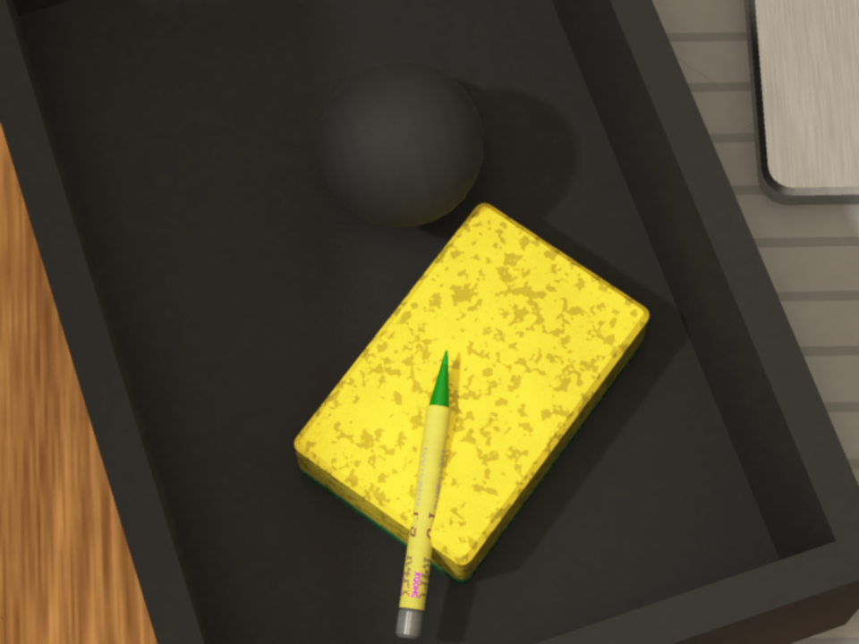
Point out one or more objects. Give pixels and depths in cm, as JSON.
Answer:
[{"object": "sponge", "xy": [504, 387], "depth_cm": 66.0}]

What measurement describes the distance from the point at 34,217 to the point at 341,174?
0.307 ft

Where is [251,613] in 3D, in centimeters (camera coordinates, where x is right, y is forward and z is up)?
(-5.5, 66.6, -9.0)

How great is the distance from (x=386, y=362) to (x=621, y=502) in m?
0.087

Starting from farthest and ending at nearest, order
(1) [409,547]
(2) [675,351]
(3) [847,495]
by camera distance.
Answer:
(2) [675,351] > (1) [409,547] > (3) [847,495]

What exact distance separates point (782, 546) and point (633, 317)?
8.4 cm

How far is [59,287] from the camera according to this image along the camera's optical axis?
0.627 meters

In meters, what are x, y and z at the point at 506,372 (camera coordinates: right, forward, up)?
(0.024, 0.662, -0.016)

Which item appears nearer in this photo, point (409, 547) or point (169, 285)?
point (409, 547)

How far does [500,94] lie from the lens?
72.8cm

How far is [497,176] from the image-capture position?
28.23 inches

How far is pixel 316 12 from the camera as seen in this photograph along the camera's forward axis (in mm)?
738

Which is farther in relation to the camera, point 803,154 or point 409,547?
point 803,154

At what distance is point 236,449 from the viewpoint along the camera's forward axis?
2.246 feet

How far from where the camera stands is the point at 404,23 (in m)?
0.737

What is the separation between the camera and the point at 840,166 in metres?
0.708

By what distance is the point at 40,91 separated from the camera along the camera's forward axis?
2.346ft

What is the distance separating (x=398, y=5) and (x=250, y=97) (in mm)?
61
